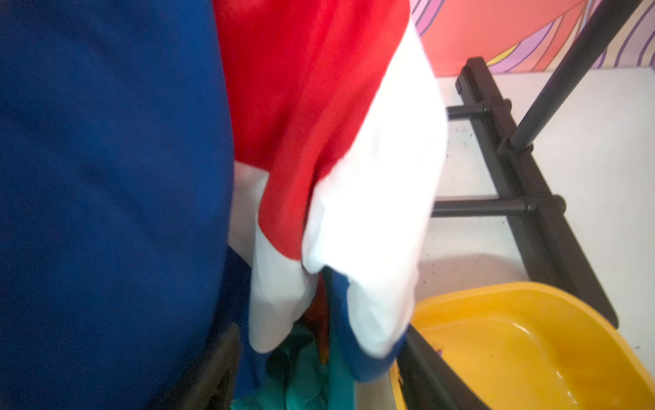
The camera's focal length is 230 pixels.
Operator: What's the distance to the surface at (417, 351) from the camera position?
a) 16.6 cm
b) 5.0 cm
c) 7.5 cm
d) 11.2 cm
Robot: c
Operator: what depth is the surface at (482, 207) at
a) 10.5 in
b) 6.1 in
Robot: a
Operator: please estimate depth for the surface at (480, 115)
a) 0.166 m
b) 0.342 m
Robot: b
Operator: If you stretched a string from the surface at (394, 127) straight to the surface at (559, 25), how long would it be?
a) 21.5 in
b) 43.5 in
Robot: a
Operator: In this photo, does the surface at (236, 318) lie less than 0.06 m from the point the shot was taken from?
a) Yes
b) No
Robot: b
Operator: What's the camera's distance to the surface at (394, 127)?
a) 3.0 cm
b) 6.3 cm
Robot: b
